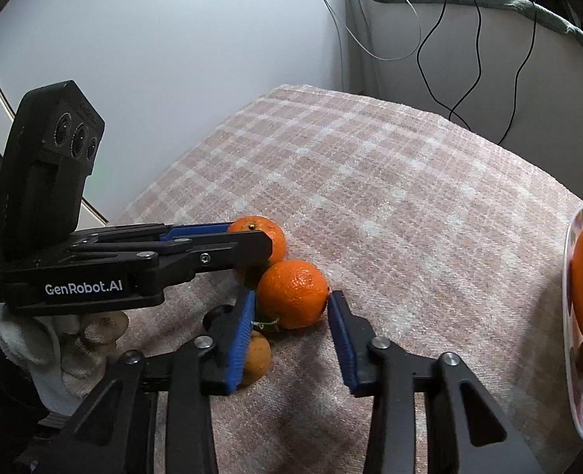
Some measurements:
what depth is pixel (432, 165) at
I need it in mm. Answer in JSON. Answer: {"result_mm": 172}
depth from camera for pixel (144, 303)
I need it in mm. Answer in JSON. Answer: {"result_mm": 71}
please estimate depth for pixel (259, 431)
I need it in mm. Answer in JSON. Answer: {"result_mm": 98}
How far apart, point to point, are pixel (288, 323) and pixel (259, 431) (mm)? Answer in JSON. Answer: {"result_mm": 65}
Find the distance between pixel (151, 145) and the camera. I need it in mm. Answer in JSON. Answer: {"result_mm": 268}
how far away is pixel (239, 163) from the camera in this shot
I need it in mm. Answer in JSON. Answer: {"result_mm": 232}
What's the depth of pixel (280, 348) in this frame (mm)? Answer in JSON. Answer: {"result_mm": 125}
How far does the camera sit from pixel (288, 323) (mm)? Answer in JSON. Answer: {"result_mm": 118}
